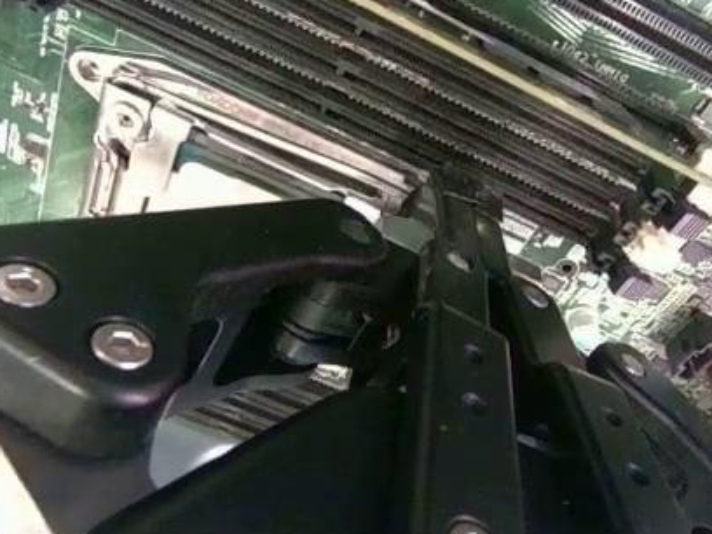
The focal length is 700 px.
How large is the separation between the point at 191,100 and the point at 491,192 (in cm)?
7.2

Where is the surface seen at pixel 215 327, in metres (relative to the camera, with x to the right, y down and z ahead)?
(-0.019, 0.008, 0.094)

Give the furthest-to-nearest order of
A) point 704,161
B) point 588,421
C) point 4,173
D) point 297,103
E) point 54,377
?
point 4,173 > point 297,103 > point 704,161 > point 588,421 > point 54,377

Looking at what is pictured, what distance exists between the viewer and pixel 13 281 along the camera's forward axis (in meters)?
0.072

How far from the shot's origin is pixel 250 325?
10.8cm

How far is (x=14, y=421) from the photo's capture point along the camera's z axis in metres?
0.071

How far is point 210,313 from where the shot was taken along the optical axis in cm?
9.0

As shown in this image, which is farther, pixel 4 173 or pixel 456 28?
pixel 4 173

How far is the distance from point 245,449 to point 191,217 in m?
0.036

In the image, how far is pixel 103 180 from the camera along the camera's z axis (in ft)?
0.580

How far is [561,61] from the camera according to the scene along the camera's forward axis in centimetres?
14.3

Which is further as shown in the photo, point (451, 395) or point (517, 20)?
point (517, 20)

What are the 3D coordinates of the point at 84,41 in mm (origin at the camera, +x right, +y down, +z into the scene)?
(-62, -52, 162)

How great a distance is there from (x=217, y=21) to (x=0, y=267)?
93mm

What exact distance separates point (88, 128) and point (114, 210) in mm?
22

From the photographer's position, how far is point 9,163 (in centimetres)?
18.8

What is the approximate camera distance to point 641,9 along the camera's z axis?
0.409 ft

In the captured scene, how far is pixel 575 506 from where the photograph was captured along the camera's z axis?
0.081 metres

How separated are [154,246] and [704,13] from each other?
114mm

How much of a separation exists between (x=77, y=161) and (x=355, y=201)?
0.243 ft

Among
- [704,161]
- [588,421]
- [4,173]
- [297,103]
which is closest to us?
[588,421]

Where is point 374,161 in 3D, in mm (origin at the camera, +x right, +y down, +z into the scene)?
(4, -25, 164)

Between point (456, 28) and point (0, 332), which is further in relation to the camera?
point (456, 28)
